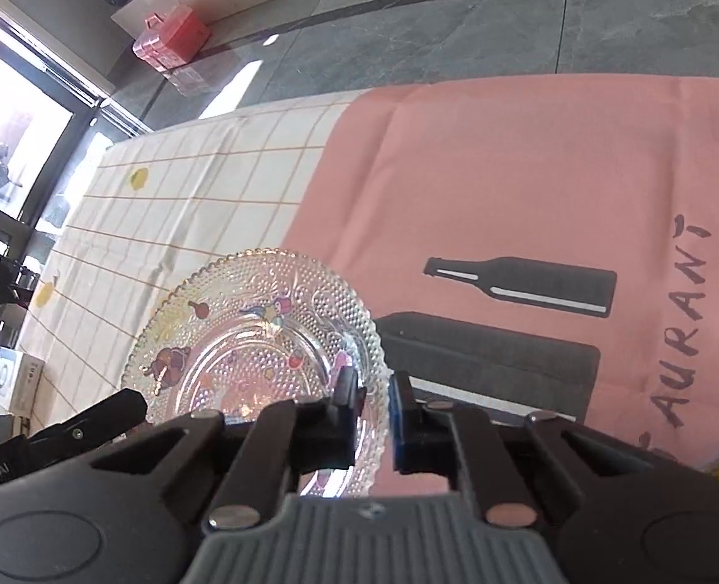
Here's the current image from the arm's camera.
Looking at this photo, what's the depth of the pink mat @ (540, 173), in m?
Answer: 0.228
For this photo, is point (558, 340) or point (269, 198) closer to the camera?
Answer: point (558, 340)
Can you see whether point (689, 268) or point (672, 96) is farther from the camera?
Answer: point (672, 96)
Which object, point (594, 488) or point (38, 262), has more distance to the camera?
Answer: point (38, 262)
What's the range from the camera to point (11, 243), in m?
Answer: 1.780
